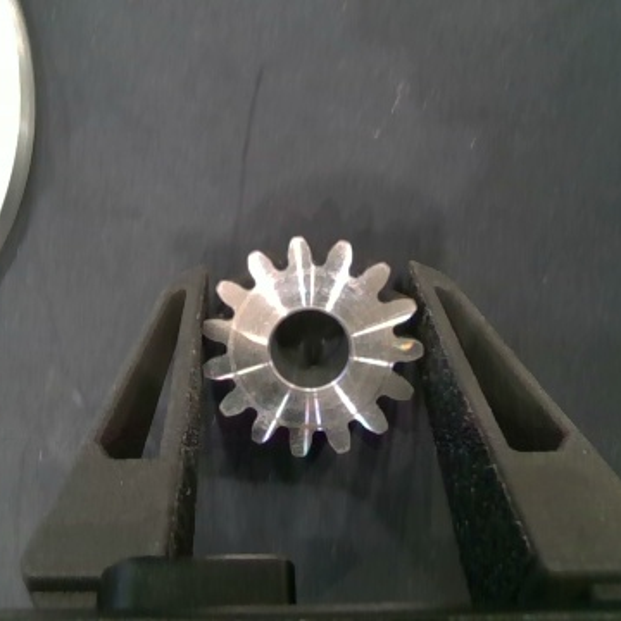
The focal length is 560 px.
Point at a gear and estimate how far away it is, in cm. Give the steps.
Location: (316, 347)
Edges: (313, 259), (313, 435)
Span in pixels = 435 - 259 = 176 px
Physical span: about 3.4 cm
Depth = focal length * physical span / span in pixels = 560 * 3.4 / 176 = 10.8 cm
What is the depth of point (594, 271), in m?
0.121
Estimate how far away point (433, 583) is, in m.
0.133
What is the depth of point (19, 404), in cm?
14.0
